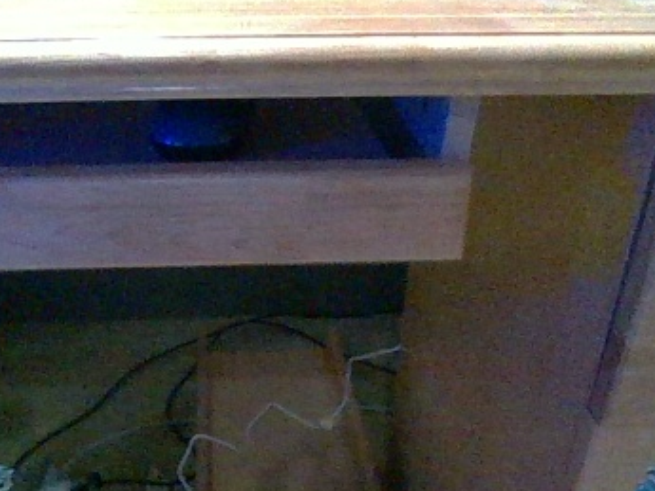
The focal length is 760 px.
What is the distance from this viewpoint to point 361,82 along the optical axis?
337 millimetres

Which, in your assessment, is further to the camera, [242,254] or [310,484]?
[310,484]

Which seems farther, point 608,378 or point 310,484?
point 310,484

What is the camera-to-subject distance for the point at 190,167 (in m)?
0.351

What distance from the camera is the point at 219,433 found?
1.062m

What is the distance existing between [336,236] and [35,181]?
0.464ft

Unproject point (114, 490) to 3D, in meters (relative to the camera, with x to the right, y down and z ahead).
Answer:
(-0.321, 0.369, 1.089)

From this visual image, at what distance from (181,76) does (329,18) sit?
9.3cm

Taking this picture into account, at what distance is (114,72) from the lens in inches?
12.66

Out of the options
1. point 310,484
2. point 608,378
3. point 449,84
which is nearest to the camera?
point 449,84

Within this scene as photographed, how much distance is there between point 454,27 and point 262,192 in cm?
11.4

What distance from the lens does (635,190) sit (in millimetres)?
415

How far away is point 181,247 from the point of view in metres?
0.356

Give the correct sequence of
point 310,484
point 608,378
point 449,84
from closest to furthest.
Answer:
point 449,84
point 608,378
point 310,484

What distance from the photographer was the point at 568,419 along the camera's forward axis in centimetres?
50.1

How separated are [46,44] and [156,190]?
0.077 metres

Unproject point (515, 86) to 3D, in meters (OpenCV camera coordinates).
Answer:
(0.081, -0.068, 0.347)

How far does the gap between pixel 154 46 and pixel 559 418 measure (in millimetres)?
359

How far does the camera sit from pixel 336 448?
1.049 meters

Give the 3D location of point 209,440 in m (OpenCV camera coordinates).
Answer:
(-0.166, 0.276, 1.038)

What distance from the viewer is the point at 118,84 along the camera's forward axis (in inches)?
12.74

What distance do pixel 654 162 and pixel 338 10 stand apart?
0.175 meters
